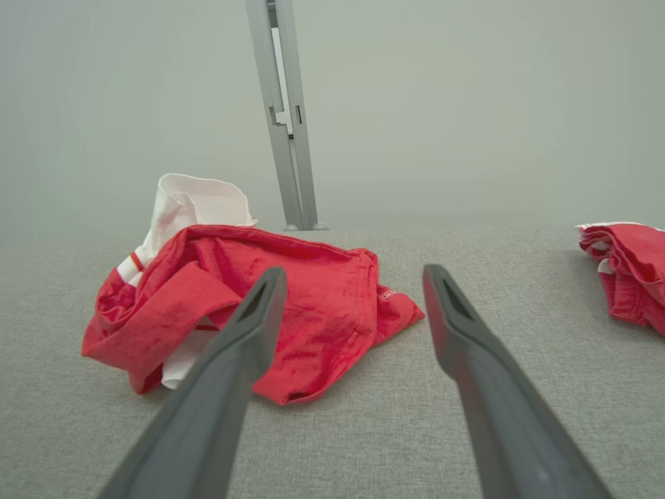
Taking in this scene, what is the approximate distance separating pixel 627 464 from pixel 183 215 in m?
0.318

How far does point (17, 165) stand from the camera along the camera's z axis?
2.696 feet

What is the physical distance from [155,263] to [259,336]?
0.557 feet

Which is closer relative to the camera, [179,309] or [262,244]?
[179,309]

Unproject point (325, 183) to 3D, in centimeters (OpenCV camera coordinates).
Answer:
(-1.6, -14.7, 76.0)

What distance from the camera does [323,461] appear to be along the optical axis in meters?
0.203

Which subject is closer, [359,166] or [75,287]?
[75,287]

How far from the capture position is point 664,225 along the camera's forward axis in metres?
0.705

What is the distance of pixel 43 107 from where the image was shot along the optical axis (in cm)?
74.4

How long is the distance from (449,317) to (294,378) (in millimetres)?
167

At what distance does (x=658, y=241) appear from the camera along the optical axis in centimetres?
29.7

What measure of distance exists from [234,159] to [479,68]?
0.524m

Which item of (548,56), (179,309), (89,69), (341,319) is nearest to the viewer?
(179,309)

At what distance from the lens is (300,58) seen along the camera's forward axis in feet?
2.117

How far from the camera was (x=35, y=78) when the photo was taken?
0.716m

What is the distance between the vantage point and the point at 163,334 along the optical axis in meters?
0.203

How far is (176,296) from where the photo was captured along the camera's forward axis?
207 millimetres

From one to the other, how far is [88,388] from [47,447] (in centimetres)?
4.6

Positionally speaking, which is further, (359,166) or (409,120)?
(359,166)

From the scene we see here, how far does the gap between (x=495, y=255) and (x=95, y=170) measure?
0.875 metres

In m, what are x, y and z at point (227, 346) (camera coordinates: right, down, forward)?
(-0.024, 0.022, 0.078)

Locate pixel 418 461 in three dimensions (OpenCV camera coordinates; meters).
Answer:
(0.050, 0.124, 0.197)

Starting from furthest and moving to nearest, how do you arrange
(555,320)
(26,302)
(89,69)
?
(89,69) → (26,302) → (555,320)
